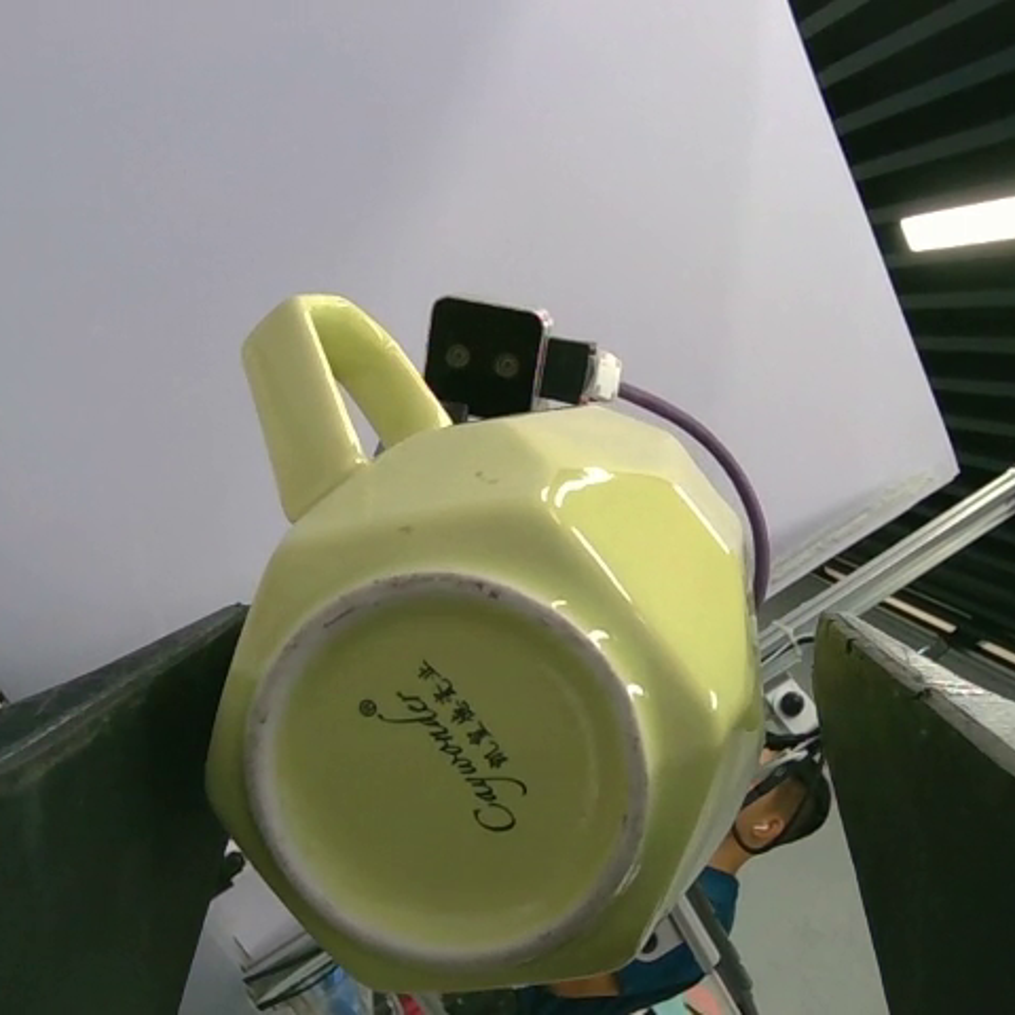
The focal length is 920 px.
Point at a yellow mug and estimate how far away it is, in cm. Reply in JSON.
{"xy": [493, 720], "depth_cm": 10.0}
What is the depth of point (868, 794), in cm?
11.9
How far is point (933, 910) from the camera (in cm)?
9.8
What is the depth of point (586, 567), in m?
0.101
